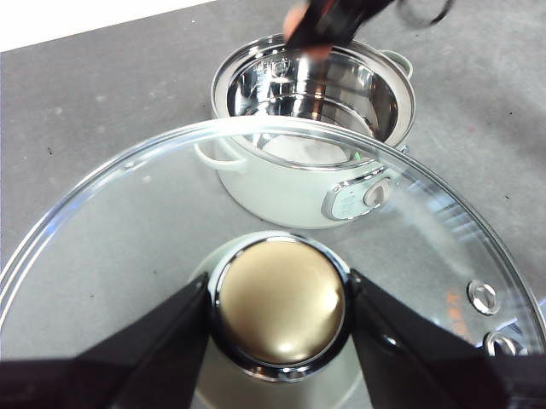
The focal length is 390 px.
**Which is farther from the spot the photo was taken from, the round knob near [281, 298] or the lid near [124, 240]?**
the lid

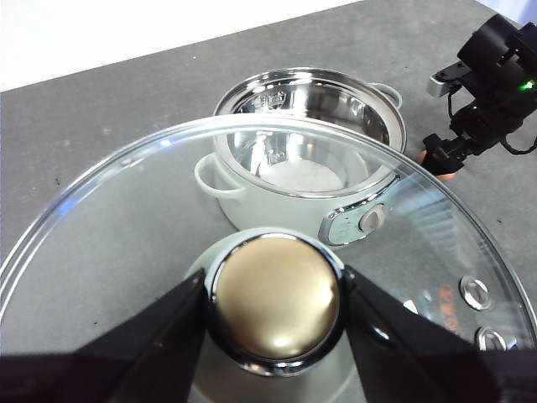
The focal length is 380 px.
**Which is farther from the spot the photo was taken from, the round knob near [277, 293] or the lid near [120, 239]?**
the lid

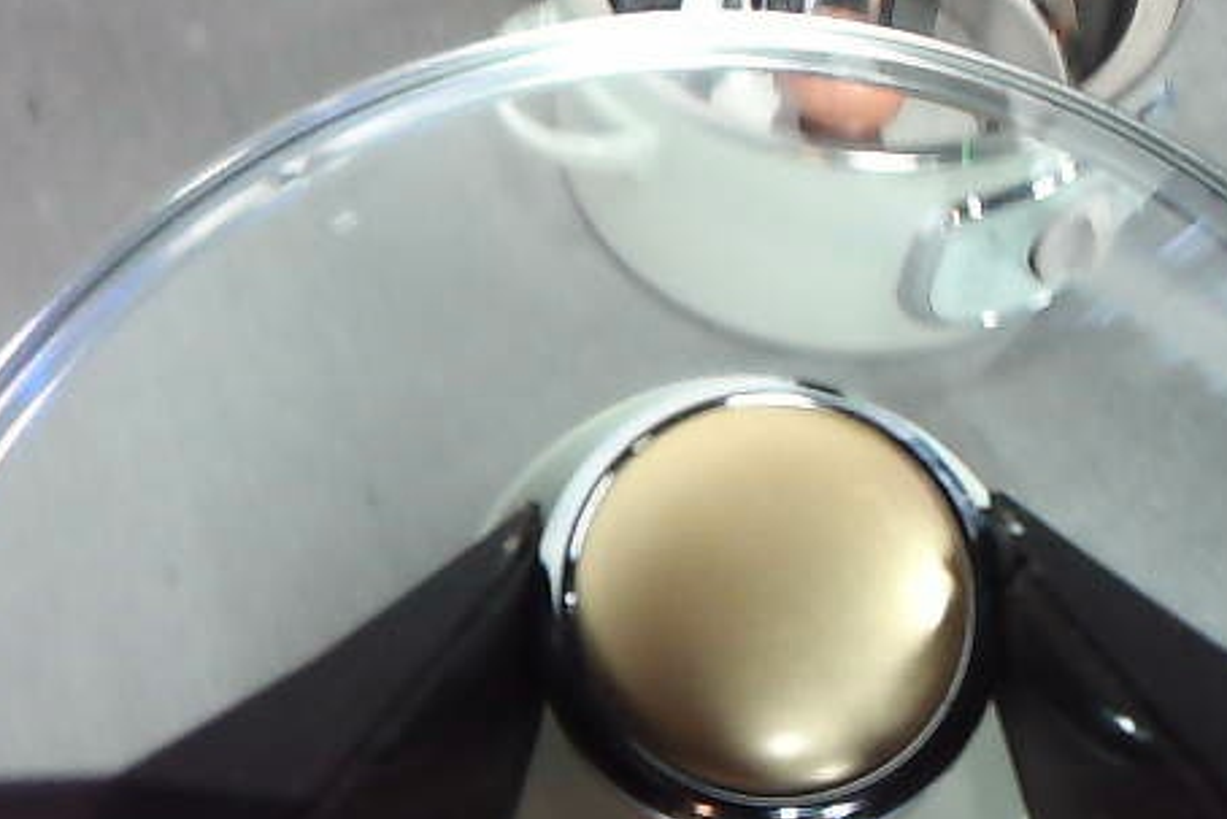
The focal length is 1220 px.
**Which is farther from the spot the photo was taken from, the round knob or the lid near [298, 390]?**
the lid

